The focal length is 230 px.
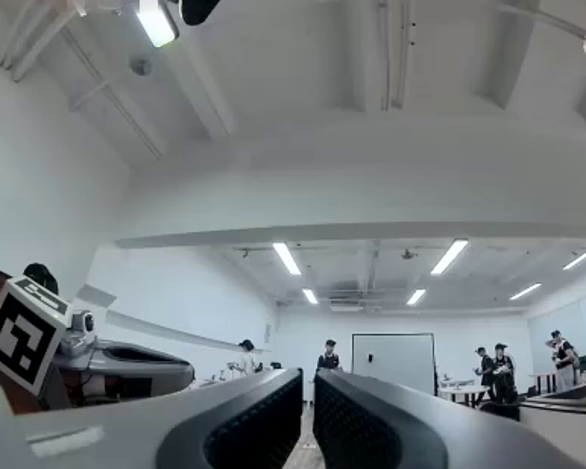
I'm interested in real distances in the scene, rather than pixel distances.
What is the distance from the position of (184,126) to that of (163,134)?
33.1 centimetres

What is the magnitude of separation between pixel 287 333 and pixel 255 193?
18.496 ft

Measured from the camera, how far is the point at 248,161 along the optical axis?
2076mm

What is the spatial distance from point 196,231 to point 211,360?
337.6 centimetres

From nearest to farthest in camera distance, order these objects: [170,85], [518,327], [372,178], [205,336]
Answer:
[372,178] → [170,85] → [205,336] → [518,327]

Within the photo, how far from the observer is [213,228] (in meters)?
1.78

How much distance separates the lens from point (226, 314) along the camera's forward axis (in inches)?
180.26

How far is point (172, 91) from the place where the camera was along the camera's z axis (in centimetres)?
207.9

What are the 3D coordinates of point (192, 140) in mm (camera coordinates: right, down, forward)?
(-1187, -1118, 2560)

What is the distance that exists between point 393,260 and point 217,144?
4.22m

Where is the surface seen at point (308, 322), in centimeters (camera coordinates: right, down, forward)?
(45.3, 261.6, 646.6)

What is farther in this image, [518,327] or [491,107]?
[518,327]

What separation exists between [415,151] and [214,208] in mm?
1697

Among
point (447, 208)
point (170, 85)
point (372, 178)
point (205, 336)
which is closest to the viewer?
point (447, 208)

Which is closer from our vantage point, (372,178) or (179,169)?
(372,178)

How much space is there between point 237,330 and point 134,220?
3612mm

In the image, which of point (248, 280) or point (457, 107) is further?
point (248, 280)

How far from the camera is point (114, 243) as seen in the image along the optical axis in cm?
224.4

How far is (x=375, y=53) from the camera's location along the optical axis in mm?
1546

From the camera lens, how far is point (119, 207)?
238.6 centimetres

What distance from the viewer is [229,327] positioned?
4.63 m

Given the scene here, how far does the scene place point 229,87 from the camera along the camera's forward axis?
2.12 metres

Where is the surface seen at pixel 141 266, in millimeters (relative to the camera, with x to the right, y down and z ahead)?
(-1938, 365, 2665)
